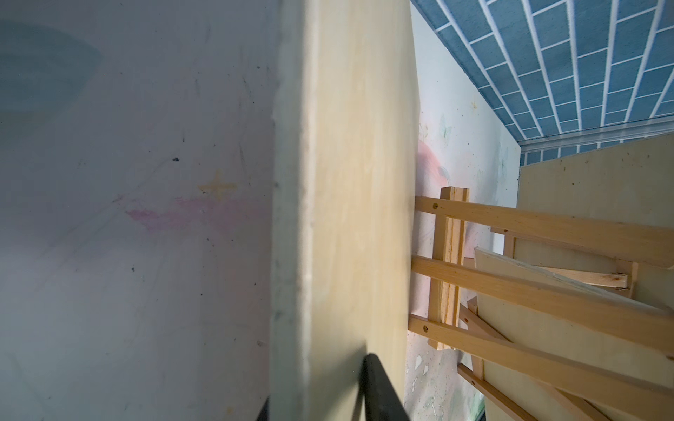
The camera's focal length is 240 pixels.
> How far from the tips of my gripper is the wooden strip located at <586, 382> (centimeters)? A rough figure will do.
about 23cm
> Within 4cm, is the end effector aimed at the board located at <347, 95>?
no
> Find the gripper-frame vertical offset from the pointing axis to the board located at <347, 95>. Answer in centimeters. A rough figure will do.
9cm up
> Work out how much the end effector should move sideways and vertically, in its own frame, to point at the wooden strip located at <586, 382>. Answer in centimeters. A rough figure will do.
21cm right / 10cm down
